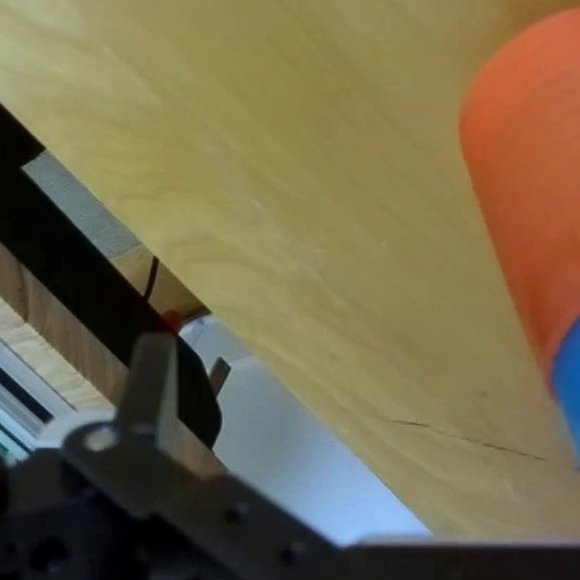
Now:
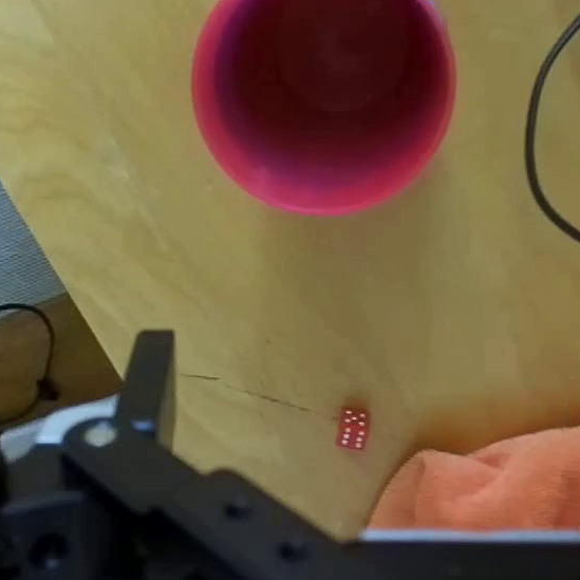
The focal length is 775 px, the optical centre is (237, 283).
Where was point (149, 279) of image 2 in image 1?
[329, 333]
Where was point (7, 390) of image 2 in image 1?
hidden
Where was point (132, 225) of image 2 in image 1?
[298, 283]
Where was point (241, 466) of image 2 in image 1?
[467, 500]
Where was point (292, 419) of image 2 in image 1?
[523, 465]
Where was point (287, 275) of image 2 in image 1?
[500, 331]
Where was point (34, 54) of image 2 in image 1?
[143, 118]
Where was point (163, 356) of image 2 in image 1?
on the gripper
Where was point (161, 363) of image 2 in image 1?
on the gripper
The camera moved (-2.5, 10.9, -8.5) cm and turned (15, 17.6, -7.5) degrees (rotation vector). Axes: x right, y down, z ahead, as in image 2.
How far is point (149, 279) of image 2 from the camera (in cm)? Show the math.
In image 1: (329, 333)
Lens distortion: small
With the camera's turn undone = (329, 333) rotated by (-15, -17.6, 7.5) degrees = (64, 545)
Disparity in y = 545 - 279 = 266 px
Pixels from centre = 545 - 283 = 262 px
Depth = (focal length · move down - pixels from centre · move ahead) / disparity = (775 · 10.9 - 262 · (-8.5)) / 266 = (8447.5 - (-2227)) / 266 = 10674.5 / 266 = 40.1 cm
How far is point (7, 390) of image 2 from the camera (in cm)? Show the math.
In image 1: hidden, so can't triangulate
Depth by eye ≈ 147.0 cm
